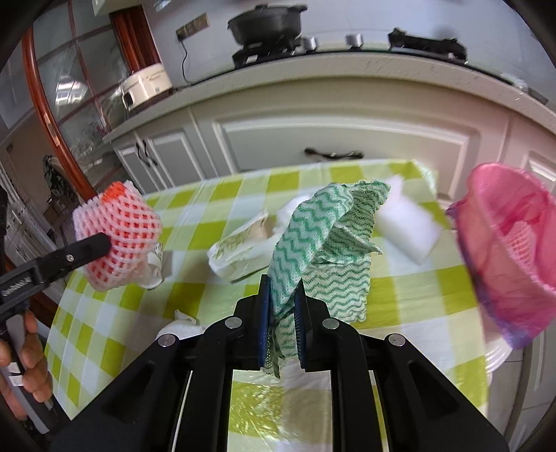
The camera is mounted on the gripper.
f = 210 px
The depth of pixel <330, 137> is 40.1 cm.
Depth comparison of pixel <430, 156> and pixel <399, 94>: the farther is pixel <430, 156>.
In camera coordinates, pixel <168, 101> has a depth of 45.0 cm.
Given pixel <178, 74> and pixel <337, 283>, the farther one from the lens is pixel <178, 74>.
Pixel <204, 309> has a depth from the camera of 23.4 cm.
